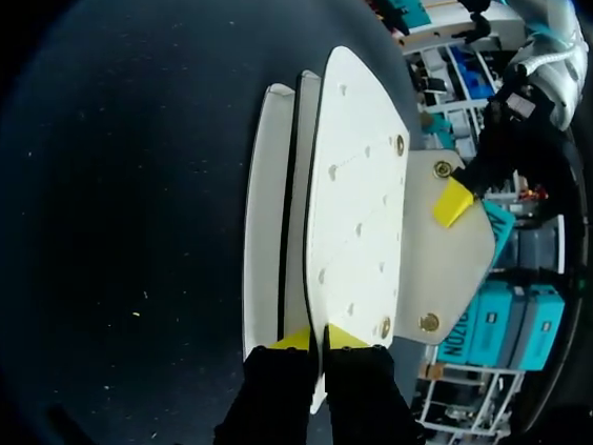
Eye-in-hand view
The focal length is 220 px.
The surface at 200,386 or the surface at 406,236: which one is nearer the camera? The surface at 200,386
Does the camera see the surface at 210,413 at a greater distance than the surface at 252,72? No
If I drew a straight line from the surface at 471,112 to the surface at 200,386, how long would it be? 120.2 in
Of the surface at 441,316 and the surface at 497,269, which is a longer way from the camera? The surface at 497,269
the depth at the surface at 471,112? 70.4 in
